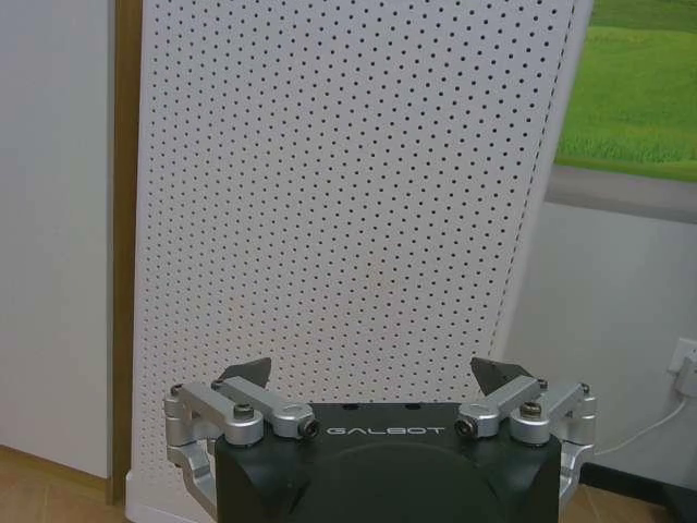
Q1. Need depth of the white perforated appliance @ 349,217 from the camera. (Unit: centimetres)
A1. 53.4 cm

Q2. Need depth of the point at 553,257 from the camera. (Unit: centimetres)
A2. 99.3 cm

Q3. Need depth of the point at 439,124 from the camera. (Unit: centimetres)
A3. 48.7 cm

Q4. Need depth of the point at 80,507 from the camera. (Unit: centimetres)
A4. 80.0 cm

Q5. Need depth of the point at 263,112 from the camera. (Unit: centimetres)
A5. 52.7 cm

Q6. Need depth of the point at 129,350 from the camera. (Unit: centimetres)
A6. 73.6 cm

